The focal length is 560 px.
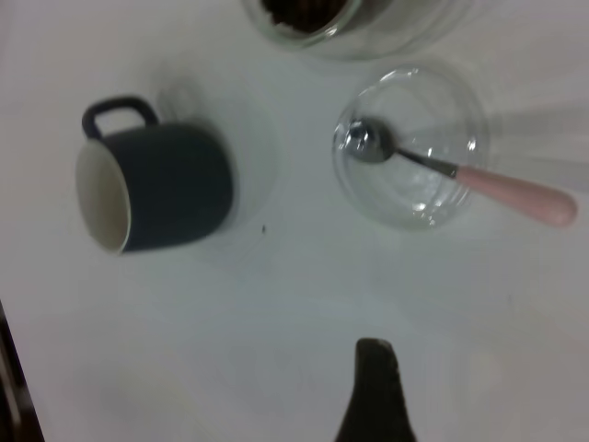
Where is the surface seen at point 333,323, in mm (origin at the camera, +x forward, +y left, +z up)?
(380, -30, -66)

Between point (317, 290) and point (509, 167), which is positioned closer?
point (509, 167)

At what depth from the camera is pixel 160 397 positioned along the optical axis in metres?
0.583

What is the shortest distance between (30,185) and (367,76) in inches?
21.07

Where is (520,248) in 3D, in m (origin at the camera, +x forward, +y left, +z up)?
(0.278, -0.113, -0.011)

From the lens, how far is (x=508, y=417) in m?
0.300

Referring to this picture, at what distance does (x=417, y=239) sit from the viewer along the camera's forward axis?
1.047 feet

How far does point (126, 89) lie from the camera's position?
1.655 ft

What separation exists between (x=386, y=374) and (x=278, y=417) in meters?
0.361

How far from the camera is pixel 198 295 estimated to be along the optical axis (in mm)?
492

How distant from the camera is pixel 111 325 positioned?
630 millimetres

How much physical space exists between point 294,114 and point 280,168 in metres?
0.040

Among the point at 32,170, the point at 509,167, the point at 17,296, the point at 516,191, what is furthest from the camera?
the point at 17,296

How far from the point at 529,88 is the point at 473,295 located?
0.109 meters

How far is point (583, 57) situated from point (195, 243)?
0.326 m

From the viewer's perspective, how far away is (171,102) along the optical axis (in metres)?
0.461

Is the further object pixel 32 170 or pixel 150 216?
pixel 32 170

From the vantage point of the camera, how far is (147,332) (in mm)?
573

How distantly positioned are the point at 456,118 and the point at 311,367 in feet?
0.683

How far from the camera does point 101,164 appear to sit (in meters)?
0.391

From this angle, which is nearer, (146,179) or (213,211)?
(146,179)

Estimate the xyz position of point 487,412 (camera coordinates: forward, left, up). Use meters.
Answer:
(0.309, -0.108, -0.102)

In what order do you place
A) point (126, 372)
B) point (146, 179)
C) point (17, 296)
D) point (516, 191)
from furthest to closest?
point (17, 296), point (126, 372), point (146, 179), point (516, 191)
